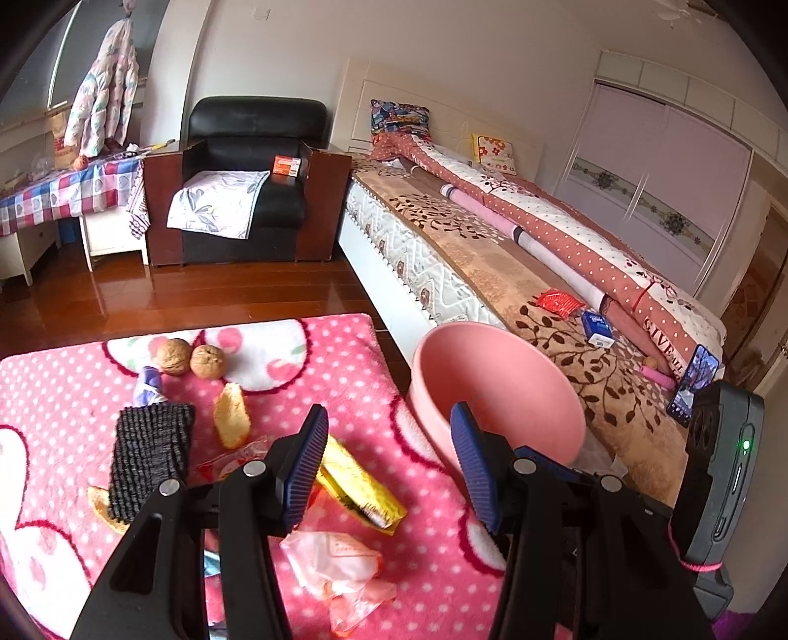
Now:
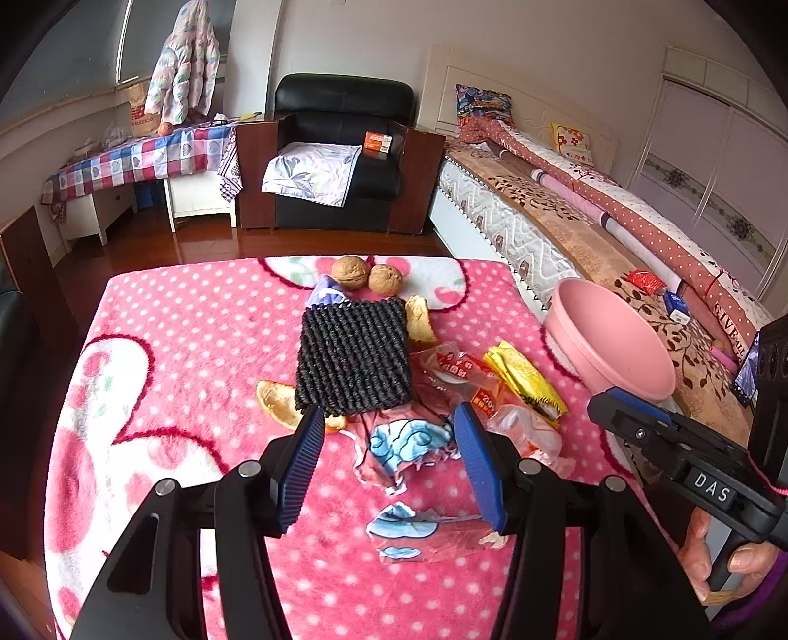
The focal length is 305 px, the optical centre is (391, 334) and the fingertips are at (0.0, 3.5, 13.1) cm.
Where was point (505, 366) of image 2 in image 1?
[322, 467]
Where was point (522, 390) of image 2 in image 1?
[343, 495]
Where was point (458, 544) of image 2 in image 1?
out of view
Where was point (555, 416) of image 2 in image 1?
[384, 525]
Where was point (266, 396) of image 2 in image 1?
[96, 501]
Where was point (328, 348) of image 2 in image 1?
[130, 458]
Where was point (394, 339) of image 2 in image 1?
[176, 451]
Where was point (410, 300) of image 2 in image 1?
[229, 386]
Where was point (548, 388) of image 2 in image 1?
[376, 491]
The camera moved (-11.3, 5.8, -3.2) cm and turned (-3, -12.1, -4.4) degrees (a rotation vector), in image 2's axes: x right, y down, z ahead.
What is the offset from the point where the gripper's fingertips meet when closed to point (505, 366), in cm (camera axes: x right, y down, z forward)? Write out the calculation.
Same point in image 1: (322, 467)
Lens distortion: too large to triangulate
Depth ≈ 25.4 cm
Right of the camera ≈ 10.0 cm
Down from the camera ≈ 2.8 cm
From the fingertips = (right, down, depth) − fingertips = (10.0, 2.8, 25.4) − (0.0, 3.5, 13.1) = (10.0, -0.7, 12.3) cm
Between the fingers? no
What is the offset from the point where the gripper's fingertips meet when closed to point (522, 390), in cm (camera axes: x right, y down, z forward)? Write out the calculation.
Same point in image 1: (343, 495)
Lens distortion: too large to triangulate
Depth ≈ 24.4 cm
Right of the camera ≈ 11.3 cm
Down from the camera ≈ 4.9 cm
From the fingertips = (right, down, depth) − fingertips = (11.3, 4.9, 24.4) − (0.0, 3.5, 13.1) = (11.3, 1.4, 11.3) cm
Between the fingers? no
